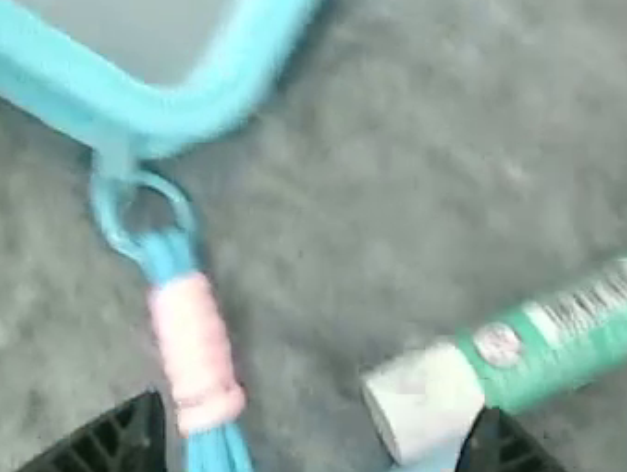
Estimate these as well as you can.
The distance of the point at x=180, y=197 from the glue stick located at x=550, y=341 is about 0.089 metres.
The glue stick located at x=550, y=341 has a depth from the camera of 0.188 metres.
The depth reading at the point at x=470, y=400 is 0.183 metres.
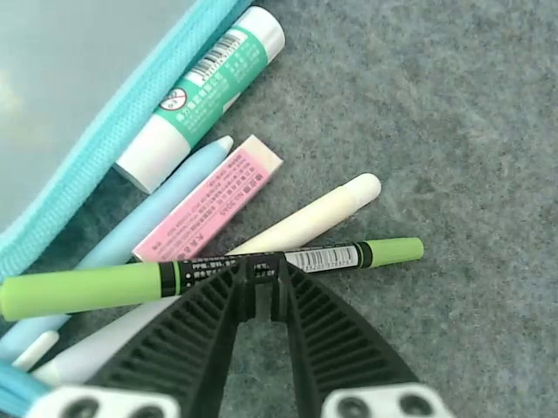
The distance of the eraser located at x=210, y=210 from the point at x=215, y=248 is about 0.018 metres.
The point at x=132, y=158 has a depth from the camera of 0.133 metres.
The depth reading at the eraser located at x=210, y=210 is 0.138 metres.
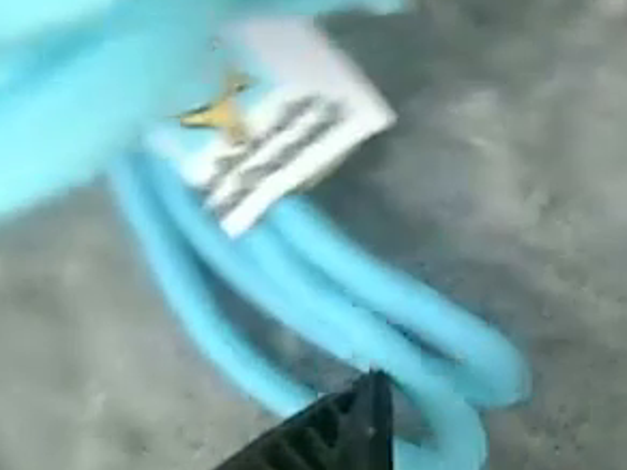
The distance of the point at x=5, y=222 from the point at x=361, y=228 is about 0.050 metres.
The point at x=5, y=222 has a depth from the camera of 0.145 metres.
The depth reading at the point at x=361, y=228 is 0.138 metres.
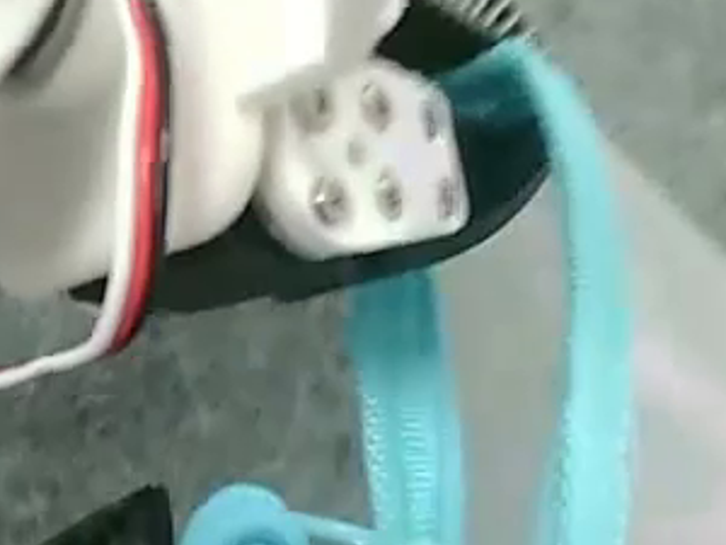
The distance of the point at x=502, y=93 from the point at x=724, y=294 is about 0.175 metres.
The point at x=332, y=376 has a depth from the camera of 0.267 metres.
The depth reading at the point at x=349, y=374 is 0.268 metres.
